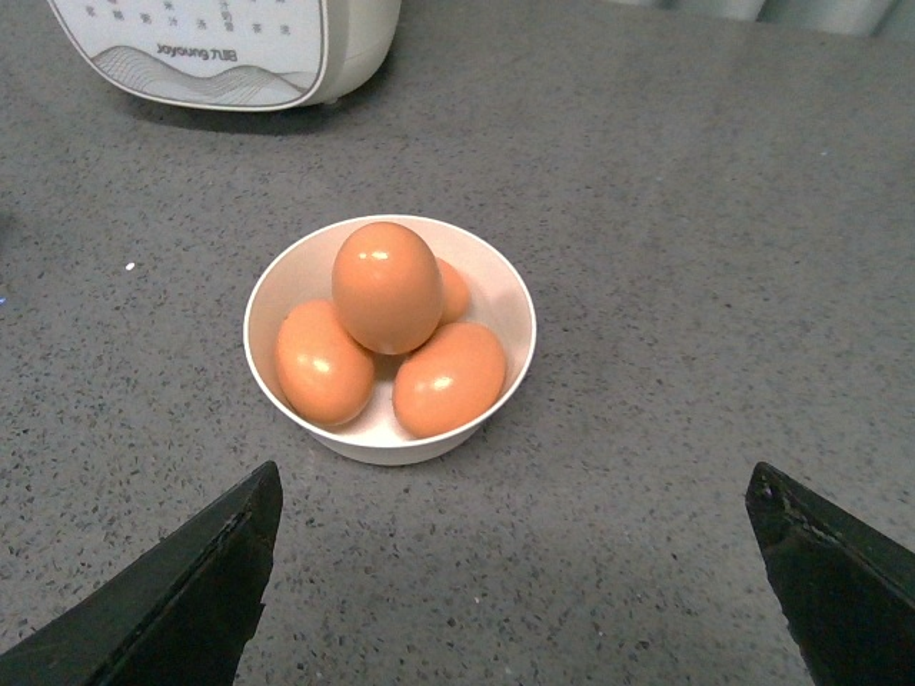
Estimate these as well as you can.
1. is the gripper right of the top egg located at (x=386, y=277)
yes
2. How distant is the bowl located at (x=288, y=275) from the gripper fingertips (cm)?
17.9
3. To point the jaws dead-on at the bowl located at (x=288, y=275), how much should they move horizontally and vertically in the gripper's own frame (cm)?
left: 8.3 / down: 2.6
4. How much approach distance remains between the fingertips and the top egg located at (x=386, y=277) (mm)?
114
